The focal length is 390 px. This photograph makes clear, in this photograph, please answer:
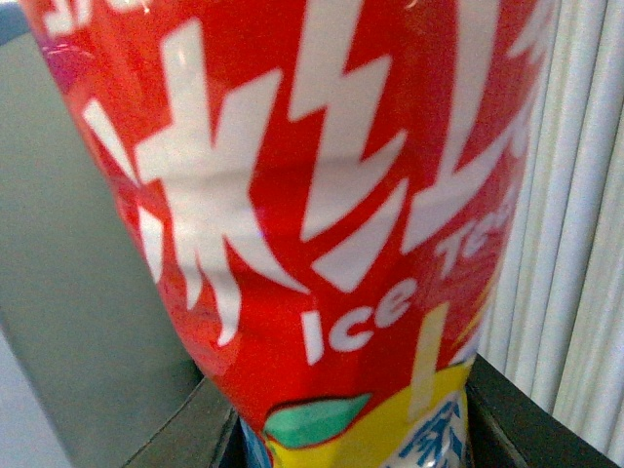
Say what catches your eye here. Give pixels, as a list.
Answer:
- drink (322, 195)

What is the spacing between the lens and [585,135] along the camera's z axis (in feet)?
1.138

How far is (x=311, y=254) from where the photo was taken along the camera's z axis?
51mm

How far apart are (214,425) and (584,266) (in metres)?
0.434

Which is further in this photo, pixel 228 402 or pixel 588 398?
pixel 588 398

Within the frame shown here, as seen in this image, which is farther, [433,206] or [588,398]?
[588,398]

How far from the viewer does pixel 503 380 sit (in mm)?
76

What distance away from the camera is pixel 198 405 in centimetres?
7.0

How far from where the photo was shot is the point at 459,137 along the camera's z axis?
0.050m

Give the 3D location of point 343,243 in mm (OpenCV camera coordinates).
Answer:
(4, 1, 51)

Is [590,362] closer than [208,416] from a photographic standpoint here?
No

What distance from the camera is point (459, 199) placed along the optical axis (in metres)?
0.053

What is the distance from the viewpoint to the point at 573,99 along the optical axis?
0.346 meters

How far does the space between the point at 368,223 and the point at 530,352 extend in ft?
1.675

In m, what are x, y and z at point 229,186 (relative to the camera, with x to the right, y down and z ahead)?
(-0.010, -0.006, 0.048)

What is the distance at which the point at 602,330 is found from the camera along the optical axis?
376mm

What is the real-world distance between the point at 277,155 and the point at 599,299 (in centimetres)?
44.0

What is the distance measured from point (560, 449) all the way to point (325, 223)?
0.052 metres
